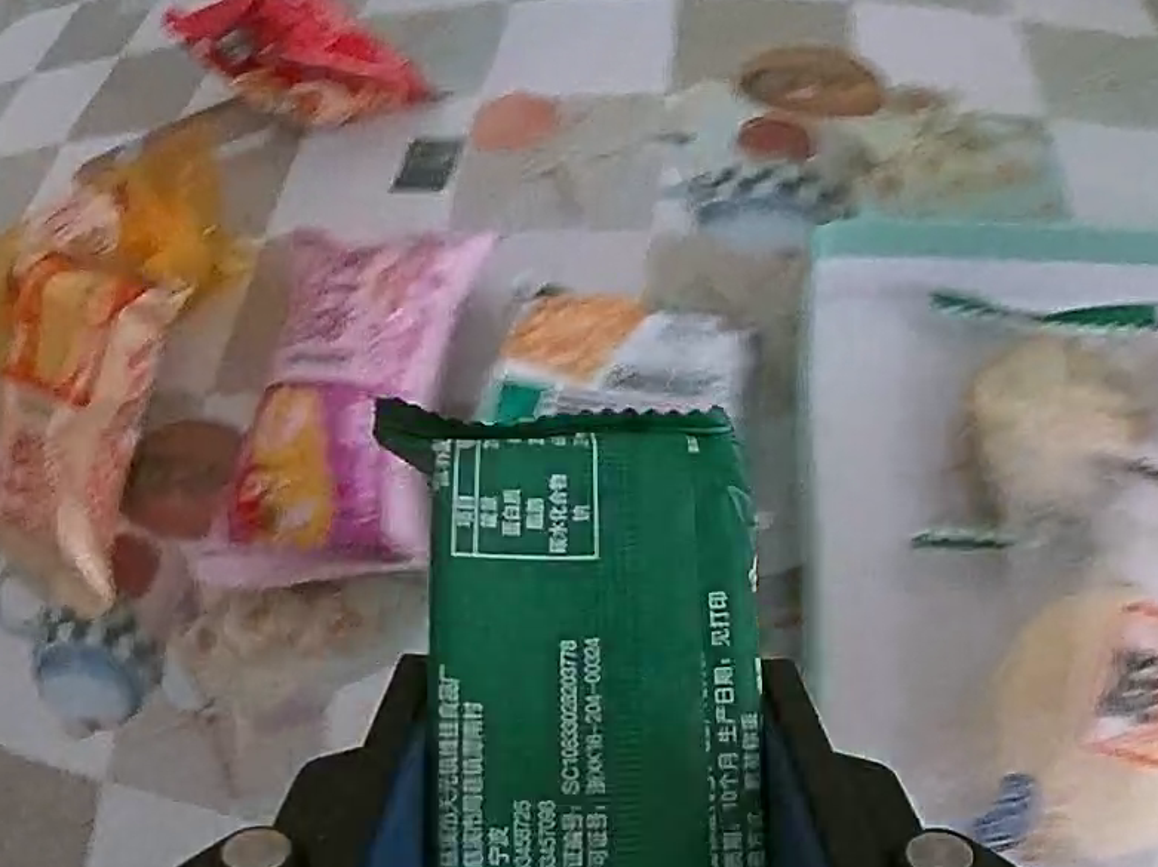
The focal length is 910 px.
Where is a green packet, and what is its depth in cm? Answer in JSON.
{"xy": [598, 817], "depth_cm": 9.5}
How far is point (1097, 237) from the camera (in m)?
0.216
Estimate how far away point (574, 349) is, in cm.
22.2
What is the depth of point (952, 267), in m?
0.230
